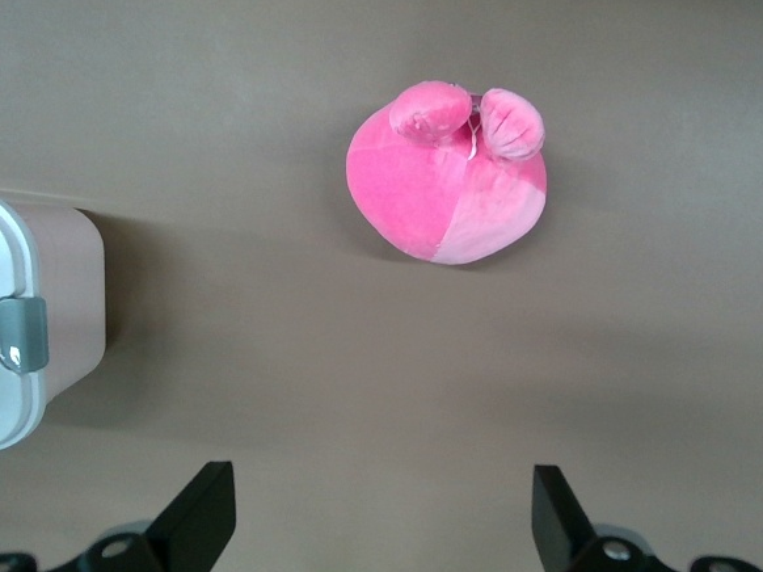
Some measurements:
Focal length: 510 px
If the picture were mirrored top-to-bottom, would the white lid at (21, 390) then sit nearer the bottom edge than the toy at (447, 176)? no
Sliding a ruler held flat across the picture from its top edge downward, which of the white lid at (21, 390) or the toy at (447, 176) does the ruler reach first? the toy
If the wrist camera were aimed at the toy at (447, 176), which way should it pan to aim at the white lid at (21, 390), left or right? left
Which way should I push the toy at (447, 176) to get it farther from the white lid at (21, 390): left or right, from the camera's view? right
